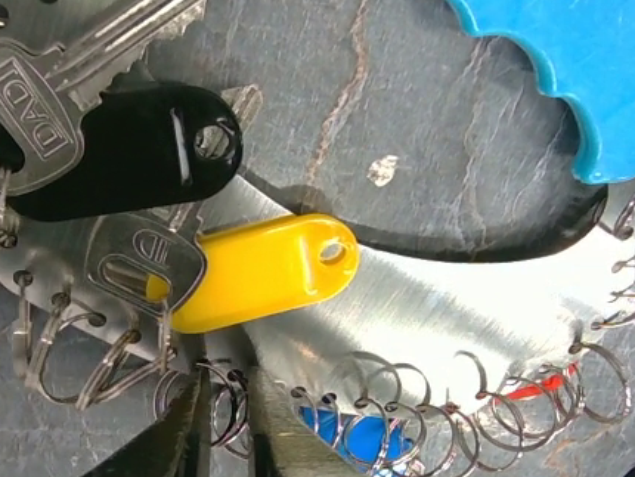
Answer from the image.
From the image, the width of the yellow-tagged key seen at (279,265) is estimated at 2.1 cm.
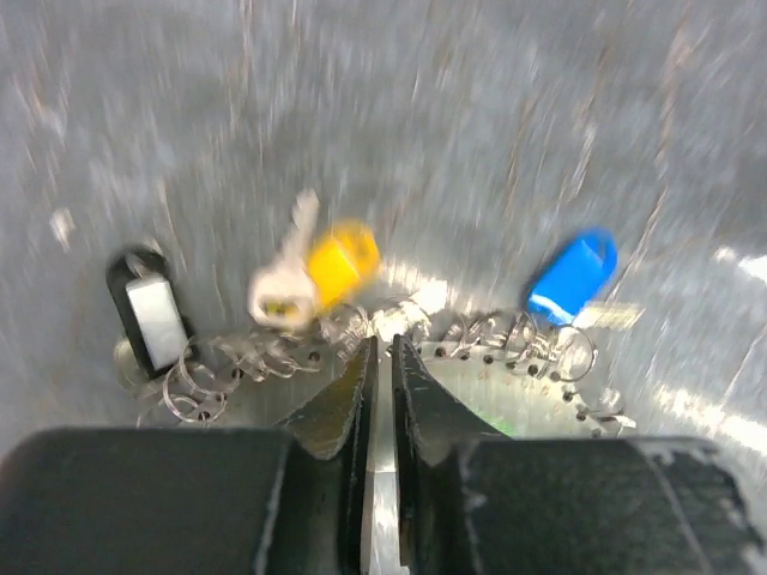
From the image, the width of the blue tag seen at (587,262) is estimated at 2.2 cm.
